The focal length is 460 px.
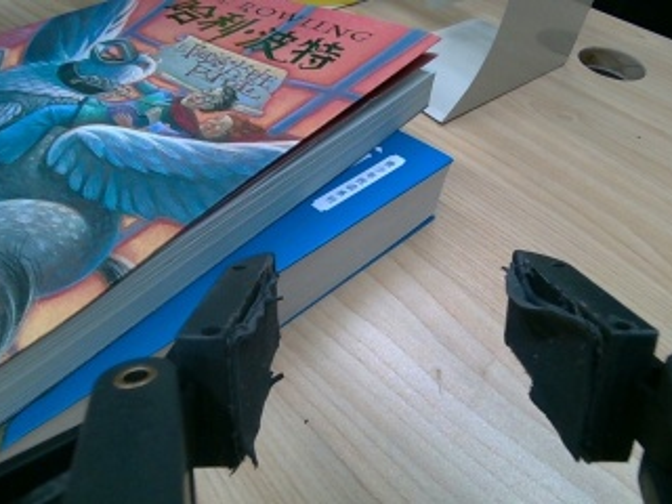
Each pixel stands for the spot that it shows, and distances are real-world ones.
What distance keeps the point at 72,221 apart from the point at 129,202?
1.7 cm

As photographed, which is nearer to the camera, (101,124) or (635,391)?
(635,391)

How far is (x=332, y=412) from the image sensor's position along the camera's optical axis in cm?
15.7

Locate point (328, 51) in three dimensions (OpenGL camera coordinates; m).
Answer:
(-0.003, 0.085, -0.193)

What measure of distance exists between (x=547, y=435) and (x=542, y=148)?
0.17 m

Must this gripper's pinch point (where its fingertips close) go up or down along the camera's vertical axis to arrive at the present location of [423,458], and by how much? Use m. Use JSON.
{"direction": "down", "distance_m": 0.061}

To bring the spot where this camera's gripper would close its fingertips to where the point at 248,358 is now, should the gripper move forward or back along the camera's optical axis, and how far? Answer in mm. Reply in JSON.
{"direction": "back", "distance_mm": 36}

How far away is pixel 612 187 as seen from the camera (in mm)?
239

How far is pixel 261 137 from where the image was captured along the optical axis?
0.509 ft

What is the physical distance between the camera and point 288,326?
0.18 meters

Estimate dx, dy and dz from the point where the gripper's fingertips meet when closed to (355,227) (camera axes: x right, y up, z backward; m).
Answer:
(-0.006, 0.015, -0.056)

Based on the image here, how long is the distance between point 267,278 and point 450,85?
0.24 meters

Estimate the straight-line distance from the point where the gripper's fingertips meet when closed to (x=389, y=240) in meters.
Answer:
0.09

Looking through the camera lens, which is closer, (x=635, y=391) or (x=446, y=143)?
(x=635, y=391)

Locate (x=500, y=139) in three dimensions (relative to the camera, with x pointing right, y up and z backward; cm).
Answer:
(9.6, 6.5, -26.2)

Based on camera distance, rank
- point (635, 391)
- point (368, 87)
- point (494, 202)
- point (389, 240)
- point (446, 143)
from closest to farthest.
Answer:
point (635, 391) < point (368, 87) < point (389, 240) < point (494, 202) < point (446, 143)

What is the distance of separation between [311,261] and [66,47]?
6.11 inches

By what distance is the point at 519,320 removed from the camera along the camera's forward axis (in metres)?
0.09

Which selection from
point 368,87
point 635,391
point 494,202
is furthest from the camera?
point 494,202

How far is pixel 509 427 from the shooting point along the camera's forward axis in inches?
6.12

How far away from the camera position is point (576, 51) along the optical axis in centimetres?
33.9

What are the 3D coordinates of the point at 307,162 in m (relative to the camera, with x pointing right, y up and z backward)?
(-0.010, 0.032, -0.162)

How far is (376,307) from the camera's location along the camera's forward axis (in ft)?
0.61

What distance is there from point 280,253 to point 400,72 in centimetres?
9.0

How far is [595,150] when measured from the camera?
261mm

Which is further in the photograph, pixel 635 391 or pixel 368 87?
pixel 368 87

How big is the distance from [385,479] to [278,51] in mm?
174
